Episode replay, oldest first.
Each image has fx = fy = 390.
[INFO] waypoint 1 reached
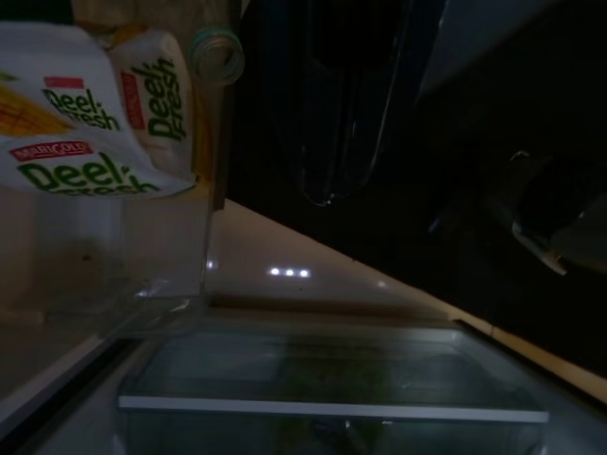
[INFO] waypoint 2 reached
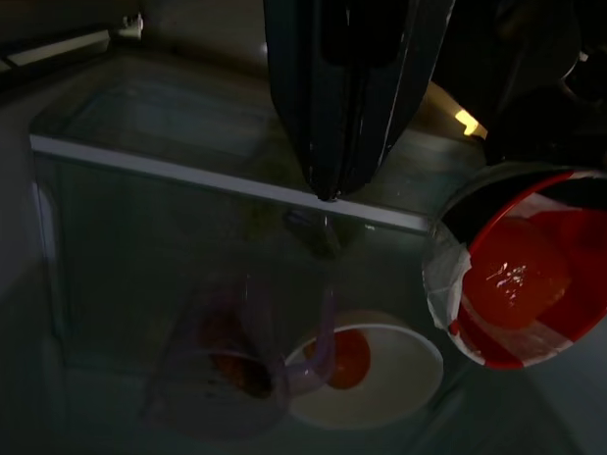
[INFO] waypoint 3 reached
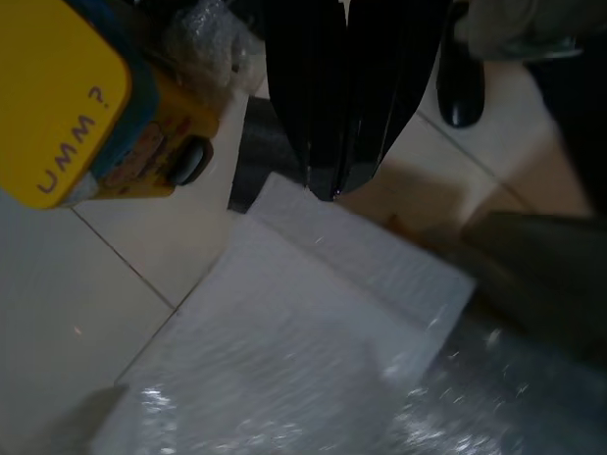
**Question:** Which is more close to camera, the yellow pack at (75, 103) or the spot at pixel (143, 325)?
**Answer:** The yellow pack at (75, 103)

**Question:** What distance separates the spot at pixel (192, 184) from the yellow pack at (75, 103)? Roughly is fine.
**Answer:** About 0.32 m

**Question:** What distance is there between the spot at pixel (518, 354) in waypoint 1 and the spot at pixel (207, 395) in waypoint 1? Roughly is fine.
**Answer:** About 0.44 m

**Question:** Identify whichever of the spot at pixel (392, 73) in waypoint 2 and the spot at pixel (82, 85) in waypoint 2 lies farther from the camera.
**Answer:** The spot at pixel (82, 85) in waypoint 2

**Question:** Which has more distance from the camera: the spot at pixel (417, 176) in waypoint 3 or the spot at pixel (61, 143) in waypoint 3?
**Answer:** The spot at pixel (417, 176) in waypoint 3

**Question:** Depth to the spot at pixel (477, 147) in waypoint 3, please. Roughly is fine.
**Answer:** About 0.65 m

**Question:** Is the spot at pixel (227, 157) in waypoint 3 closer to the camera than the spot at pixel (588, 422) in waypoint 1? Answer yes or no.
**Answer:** No

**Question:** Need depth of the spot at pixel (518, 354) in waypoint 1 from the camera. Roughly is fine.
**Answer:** About 0.56 m

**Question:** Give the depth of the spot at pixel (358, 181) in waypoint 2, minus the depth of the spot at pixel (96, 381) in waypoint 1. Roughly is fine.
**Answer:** -0.29 m

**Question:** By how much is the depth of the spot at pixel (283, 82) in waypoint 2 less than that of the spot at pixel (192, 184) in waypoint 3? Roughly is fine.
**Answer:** 0.66 m

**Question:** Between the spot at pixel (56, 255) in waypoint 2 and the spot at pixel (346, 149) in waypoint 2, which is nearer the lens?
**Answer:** The spot at pixel (346, 149) in waypoint 2

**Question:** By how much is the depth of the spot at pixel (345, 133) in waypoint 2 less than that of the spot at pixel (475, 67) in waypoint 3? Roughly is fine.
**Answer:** 0.55 m

